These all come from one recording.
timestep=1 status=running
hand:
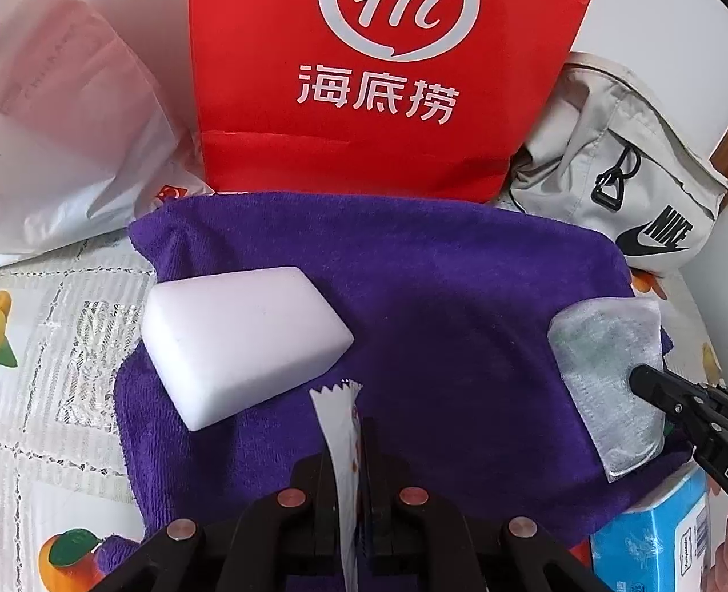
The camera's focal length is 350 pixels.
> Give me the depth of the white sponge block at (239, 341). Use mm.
119 mm
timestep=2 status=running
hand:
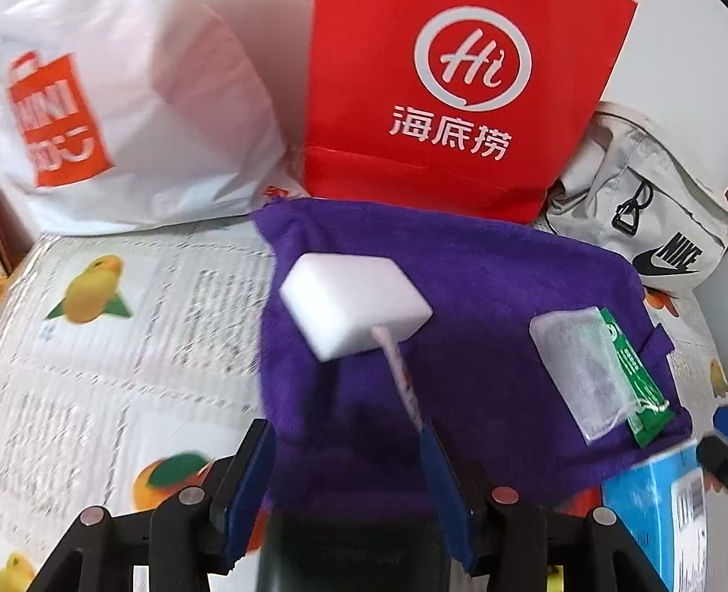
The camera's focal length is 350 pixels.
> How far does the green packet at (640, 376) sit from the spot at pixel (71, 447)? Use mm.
442 mm
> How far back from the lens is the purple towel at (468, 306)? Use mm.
260 mm
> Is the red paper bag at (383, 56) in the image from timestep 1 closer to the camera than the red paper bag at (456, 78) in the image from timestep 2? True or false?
true
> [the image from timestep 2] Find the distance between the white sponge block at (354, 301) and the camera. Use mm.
178 mm
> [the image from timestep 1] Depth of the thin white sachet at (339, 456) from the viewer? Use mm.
88 mm
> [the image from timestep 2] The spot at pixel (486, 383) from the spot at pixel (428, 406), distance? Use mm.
48 mm
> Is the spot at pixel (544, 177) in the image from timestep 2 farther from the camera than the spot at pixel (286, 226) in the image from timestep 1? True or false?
true
